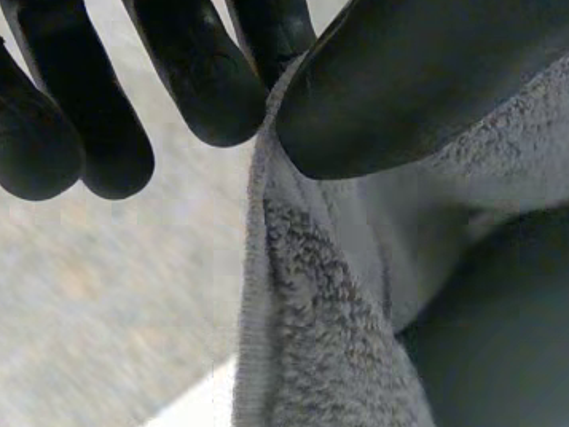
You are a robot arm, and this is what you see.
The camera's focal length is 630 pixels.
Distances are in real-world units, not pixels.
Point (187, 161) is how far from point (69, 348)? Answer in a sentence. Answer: Measured point to point, point (69, 348) and point (187, 161) are 202 mm apart.
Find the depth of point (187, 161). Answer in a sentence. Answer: Point (187, 161) sits 577 mm from the camera.
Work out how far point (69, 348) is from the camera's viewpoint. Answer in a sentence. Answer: From the viewpoint of this photo, point (69, 348) is 551 mm away.
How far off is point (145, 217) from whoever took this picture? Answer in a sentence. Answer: The z-distance from the camera to point (145, 217) is 568 mm.
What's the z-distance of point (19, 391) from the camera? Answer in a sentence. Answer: The picture puts point (19, 391) at a depth of 540 mm.
